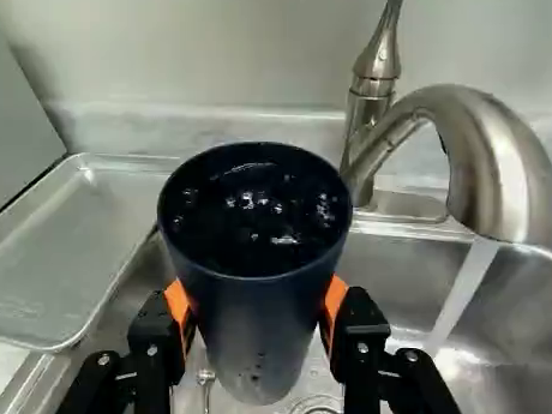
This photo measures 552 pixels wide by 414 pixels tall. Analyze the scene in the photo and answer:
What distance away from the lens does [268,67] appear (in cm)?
42.1

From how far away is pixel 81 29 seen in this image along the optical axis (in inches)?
16.21

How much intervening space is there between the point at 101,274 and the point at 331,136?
0.368 metres

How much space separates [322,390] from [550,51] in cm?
53.8

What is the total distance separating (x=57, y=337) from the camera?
0.259 metres

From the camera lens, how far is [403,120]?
24.5cm

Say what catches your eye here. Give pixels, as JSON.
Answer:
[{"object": "cup", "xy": [255, 244]}]

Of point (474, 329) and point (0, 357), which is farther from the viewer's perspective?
point (474, 329)

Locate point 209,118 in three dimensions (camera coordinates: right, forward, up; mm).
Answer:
(-106, 453, 139)

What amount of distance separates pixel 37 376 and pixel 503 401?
0.572 metres

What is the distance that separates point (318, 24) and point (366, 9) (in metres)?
0.057

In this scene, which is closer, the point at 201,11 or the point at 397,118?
the point at 397,118

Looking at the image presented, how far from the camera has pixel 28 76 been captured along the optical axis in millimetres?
468

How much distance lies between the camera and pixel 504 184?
0.150 meters

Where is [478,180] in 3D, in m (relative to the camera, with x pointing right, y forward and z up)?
(0.103, 0.156, 0.013)

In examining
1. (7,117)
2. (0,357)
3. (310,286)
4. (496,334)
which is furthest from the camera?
(496,334)

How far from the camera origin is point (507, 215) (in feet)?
0.478

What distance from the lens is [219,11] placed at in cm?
38.1
